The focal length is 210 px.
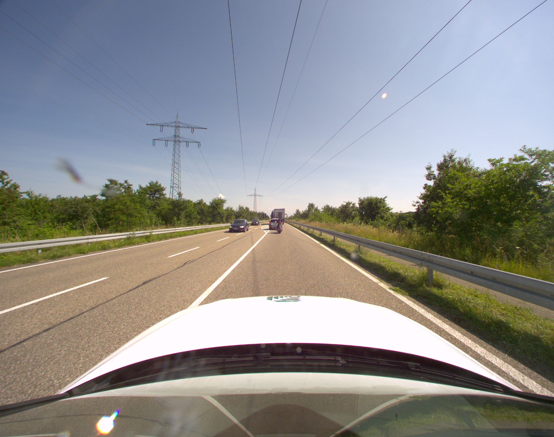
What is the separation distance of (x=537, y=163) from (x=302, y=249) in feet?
29.6

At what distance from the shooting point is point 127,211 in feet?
73.0

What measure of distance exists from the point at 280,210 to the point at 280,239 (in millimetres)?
38235

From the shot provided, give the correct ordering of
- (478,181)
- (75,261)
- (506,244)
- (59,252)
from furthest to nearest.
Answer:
1. (478,181)
2. (59,252)
3. (75,261)
4. (506,244)

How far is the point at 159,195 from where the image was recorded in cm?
5563

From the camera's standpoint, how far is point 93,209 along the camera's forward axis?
18758mm

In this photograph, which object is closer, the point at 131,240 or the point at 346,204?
the point at 131,240

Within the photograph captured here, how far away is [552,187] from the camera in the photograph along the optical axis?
7.44 metres

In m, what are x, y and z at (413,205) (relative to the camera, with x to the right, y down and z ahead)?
(14.67, -1.31, 22.85)

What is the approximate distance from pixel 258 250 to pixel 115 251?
686 centimetres

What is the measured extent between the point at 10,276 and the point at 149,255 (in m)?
3.56

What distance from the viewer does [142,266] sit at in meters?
6.65

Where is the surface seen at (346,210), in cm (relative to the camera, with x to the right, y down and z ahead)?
(1460, -143, 4645)

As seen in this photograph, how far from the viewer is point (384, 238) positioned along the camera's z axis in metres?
12.7

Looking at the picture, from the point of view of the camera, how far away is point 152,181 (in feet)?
190

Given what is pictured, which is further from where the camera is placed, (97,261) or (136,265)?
(97,261)

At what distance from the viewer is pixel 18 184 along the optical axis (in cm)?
1870

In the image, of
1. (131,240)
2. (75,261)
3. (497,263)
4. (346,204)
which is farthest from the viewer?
(346,204)

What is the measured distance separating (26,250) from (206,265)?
737cm

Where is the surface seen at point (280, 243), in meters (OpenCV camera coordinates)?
(-0.04, 1.56, 12.35)

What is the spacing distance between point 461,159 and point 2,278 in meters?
27.6

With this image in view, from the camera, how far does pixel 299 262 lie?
6.92m
